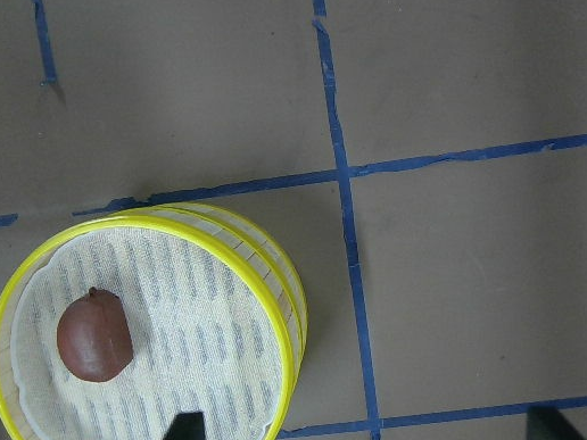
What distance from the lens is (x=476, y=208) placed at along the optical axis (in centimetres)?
46.2

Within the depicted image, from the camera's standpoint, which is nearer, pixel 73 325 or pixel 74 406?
pixel 73 325

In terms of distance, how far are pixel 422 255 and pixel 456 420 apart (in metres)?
0.163

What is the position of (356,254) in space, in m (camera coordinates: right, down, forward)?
(0.057, 0.031, 0.477)

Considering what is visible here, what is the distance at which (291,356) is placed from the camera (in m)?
0.373

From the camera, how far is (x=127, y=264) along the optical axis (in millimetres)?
409

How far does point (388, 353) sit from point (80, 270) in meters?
0.275

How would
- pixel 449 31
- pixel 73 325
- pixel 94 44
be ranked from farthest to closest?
pixel 94 44 → pixel 449 31 → pixel 73 325

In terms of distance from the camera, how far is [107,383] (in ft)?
1.386

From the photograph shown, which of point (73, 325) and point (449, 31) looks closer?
point (73, 325)

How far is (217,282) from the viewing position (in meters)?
0.404

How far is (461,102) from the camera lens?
1.482 ft

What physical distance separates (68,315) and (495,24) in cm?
40.6

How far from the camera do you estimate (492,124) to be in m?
0.451

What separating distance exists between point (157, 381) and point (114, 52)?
284 mm

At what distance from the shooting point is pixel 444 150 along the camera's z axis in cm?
45.8

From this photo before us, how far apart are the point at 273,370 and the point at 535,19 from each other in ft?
1.181

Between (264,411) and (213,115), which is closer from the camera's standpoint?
(264,411)

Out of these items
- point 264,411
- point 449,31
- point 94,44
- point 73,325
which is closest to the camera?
point 73,325

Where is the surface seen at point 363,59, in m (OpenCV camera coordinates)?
(0.060, -0.138, 0.455)

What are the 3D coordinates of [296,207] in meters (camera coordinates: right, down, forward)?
(0.003, -0.011, 0.477)

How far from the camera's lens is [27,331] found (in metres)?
0.415

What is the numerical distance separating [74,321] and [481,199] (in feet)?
1.121
